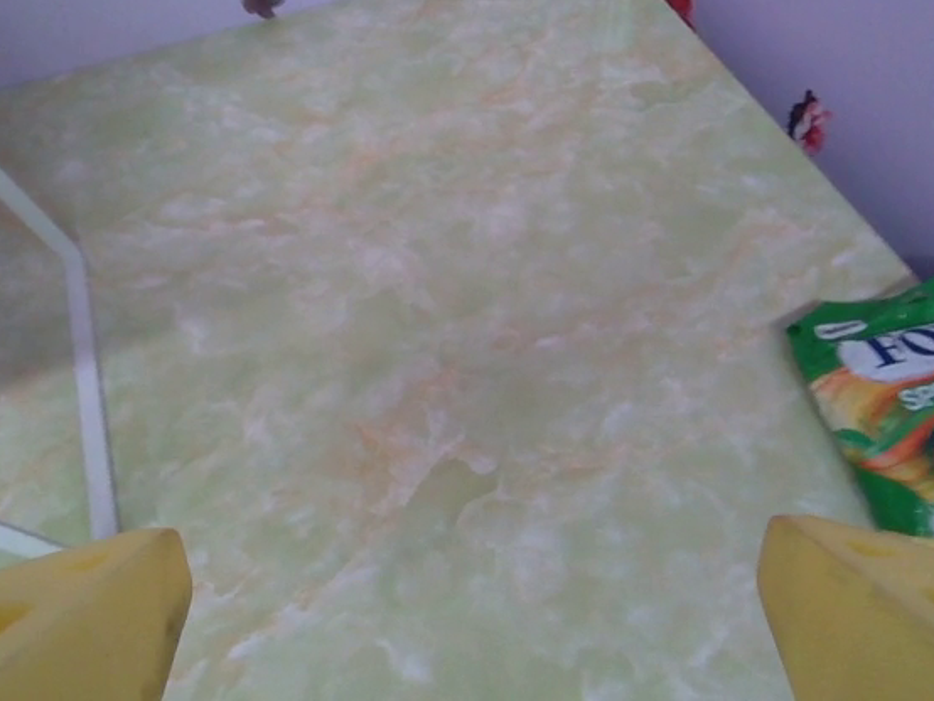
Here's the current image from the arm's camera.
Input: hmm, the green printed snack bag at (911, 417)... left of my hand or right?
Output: right
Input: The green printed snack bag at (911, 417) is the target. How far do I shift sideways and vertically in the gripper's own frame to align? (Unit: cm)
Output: right by 20.5 centimeters, down by 10.3 centimeters
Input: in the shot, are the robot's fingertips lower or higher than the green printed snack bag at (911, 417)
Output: lower
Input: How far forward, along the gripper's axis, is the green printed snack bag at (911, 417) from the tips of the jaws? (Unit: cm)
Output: 17.9 centimeters
